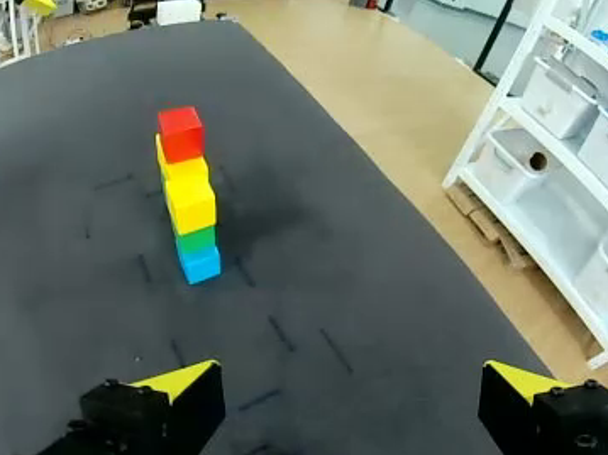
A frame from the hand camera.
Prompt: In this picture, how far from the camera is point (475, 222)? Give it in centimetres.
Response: 148.9cm

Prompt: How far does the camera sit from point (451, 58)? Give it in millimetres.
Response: 2943mm

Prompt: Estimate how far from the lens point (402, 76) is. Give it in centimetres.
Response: 236.3cm

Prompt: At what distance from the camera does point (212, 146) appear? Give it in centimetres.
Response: 42.3cm

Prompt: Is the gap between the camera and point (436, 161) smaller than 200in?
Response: Yep

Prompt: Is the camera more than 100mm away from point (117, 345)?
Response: Yep

